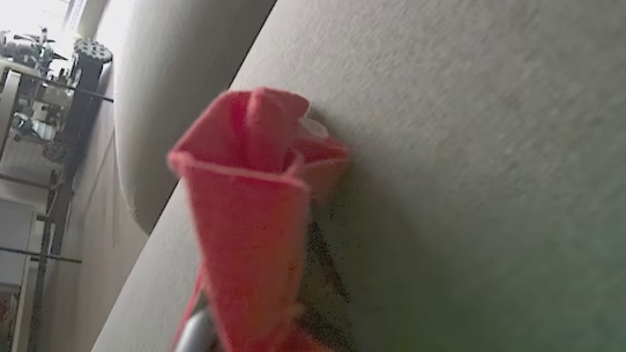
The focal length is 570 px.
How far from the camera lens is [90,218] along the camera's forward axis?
2.316m

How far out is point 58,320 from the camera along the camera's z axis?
2.399 m

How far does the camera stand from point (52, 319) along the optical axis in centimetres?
248.6

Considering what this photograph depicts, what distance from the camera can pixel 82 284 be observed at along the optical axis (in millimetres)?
2179

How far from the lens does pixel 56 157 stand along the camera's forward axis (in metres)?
2.912

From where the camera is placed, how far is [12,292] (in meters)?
2.439

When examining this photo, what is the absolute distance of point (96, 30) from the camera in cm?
373.6

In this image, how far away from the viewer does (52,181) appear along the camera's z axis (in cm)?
304.1
